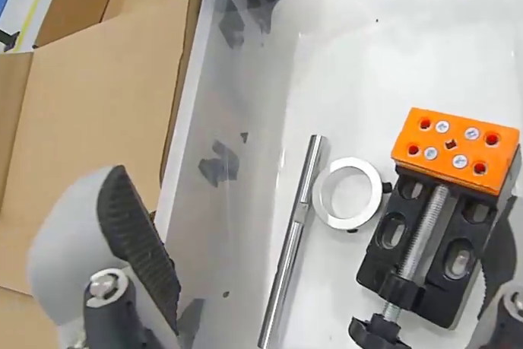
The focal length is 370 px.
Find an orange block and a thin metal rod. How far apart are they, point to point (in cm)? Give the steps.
Orange block: pixel (472, 154), depth: about 18.7 cm
Thin metal rod: pixel (303, 196), depth: about 26.3 cm
Gap in the image plane: about 9.2 cm
Depth gap = 26.3 - 18.7 = 7.6 cm
Total distance = sqrt(gap in the image plane^2 + depth gap^2) = sqrt(9.2^2 + 7.6^2) = 11.9 cm
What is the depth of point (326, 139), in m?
0.270
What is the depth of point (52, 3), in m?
0.455
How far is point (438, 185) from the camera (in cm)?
20.1
